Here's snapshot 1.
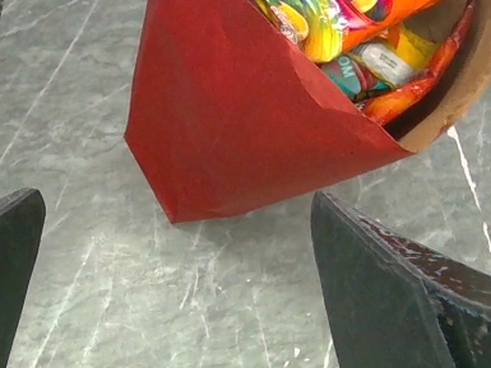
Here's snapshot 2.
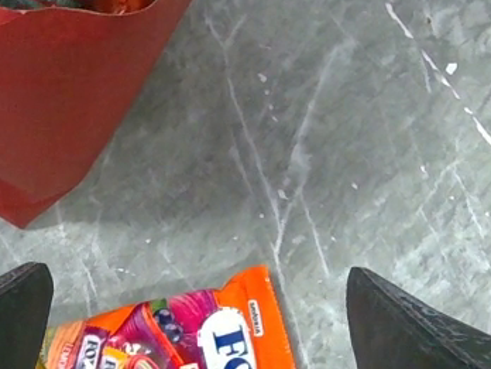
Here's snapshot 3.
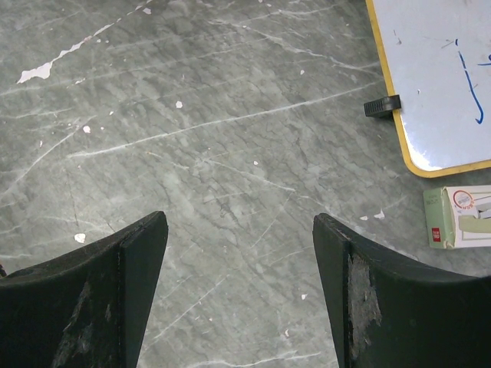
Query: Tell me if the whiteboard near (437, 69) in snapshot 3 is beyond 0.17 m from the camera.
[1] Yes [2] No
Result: 1
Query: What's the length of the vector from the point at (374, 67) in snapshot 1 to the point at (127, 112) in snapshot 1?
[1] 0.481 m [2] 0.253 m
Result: 2
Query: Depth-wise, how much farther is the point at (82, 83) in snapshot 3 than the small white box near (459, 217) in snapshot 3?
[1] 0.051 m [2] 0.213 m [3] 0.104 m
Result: 1
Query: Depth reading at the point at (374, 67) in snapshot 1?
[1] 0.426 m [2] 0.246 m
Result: 1
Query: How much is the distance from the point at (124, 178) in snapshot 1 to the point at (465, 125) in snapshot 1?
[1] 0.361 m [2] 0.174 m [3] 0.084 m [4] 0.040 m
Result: 1
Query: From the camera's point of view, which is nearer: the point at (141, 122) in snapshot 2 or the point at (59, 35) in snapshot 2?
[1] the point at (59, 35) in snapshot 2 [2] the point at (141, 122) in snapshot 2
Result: 1
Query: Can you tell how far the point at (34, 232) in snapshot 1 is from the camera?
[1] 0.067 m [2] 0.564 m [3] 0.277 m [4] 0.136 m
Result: 4
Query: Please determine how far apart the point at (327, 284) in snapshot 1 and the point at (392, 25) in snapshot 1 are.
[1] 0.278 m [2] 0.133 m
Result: 1
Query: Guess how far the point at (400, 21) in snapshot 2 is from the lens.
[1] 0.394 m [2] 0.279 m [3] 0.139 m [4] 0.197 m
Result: 1
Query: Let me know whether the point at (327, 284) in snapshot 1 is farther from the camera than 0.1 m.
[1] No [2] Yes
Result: 2
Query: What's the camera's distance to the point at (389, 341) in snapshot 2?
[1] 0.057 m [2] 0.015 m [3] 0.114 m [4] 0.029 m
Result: 3
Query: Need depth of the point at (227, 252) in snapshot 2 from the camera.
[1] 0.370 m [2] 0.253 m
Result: 1
